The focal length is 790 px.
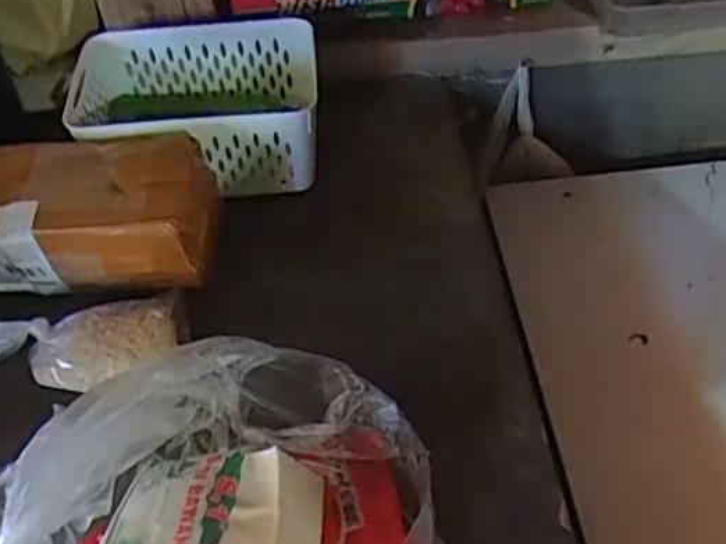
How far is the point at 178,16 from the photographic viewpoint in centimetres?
77.8

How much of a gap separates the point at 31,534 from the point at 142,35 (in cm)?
50.8

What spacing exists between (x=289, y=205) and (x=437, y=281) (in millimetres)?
160

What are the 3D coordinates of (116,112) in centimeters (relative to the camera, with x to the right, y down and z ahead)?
(-24.1, -15.6, 77.9)

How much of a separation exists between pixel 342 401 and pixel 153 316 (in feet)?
0.557

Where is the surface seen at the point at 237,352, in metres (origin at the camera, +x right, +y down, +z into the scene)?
(-0.074, 0.047, 0.463)

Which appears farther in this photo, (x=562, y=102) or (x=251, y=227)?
(x=562, y=102)

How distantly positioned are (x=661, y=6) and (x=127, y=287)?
53.5cm

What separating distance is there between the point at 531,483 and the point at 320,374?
0.494 ft

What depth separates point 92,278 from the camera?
0.603 m

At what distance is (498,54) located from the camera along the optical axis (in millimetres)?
788

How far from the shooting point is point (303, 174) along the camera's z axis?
2.275 feet

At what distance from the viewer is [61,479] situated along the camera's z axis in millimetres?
411

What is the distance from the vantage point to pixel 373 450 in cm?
49.9

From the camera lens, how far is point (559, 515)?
48.5cm

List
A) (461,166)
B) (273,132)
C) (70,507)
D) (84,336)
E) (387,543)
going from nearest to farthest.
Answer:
1. (70,507)
2. (387,543)
3. (84,336)
4. (273,132)
5. (461,166)

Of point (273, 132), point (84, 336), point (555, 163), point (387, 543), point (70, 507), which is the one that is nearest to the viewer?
point (70, 507)

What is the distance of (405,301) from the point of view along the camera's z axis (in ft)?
1.979

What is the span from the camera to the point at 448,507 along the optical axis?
1.598ft

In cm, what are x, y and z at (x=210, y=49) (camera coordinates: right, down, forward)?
(-14.5, -21.1, 75.8)

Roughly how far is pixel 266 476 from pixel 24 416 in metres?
0.211

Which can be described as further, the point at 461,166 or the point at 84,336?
the point at 461,166

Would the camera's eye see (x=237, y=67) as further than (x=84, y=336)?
Yes
